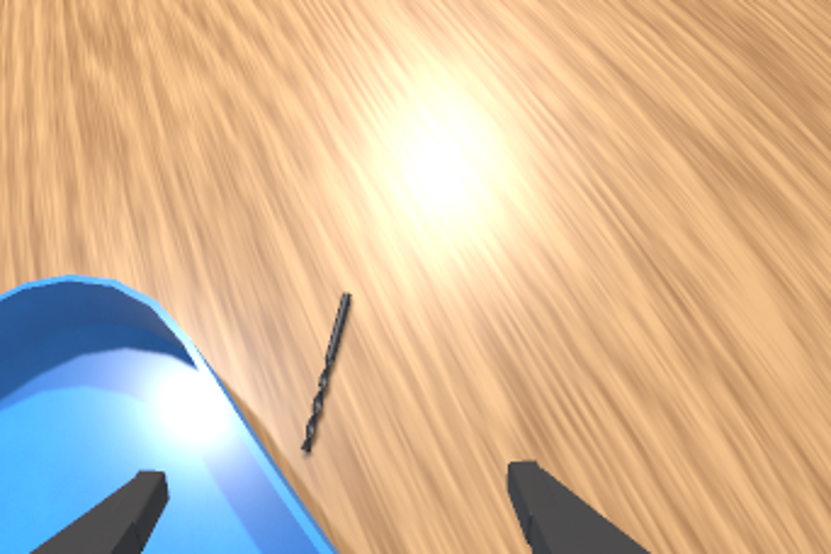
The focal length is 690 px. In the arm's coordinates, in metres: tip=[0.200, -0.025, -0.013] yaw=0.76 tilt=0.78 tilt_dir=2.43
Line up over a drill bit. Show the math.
Drill bit: pixel (326, 372)
Where the gripper would land if it went straight down: (370, 537)
Offset right in the image: about -0.012 m
Offset up in the image: about 0.053 m
Image right, in the arm's axes = (cos(yaw), sin(yaw)) = (cos(0.76), sin(0.76)) = (0.725, 0.689)
Image up, in the arm's axes = (-sin(yaw), cos(yaw)) = (-0.689, 0.725)
Move = offset right * image right + offset up * image up = -0.012 * (0.725, 0.689) + 0.053 * (-0.689, 0.725) = (-0.045, 0.030) m
New position = tip + move = (0.200, -0.025) + (-0.045, 0.030) = (0.155, 0.005) m
Distance to move = sqrt((-0.045)^2 + 0.030^2) = 0.054 m
Lined up before moving (within 0.02 m)? 0.054 >= 0.02, so no
